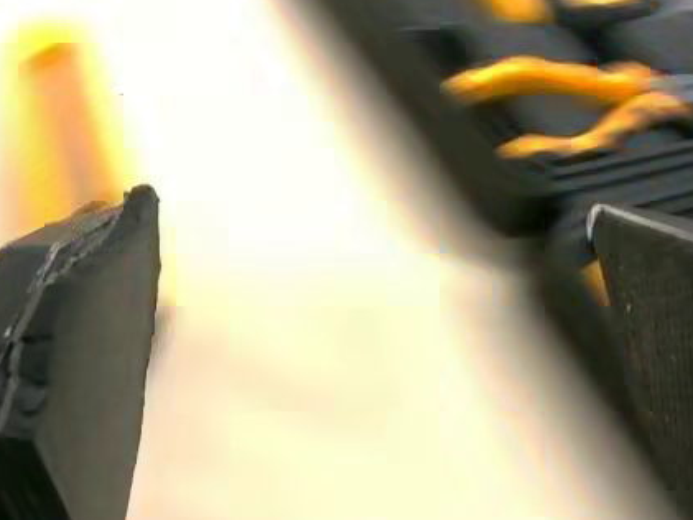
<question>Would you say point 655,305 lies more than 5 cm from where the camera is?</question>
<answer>Yes</answer>
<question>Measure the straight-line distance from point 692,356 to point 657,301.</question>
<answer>1.0 cm</answer>
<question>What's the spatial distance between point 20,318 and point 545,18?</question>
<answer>27.2 cm</answer>
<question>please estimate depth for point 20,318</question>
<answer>6.0 cm</answer>
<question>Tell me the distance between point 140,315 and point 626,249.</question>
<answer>6.7 cm</answer>
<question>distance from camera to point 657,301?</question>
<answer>8.2 cm</answer>
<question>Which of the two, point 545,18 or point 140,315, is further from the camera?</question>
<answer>Point 545,18</answer>
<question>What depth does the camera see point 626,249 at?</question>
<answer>9.2 cm</answer>
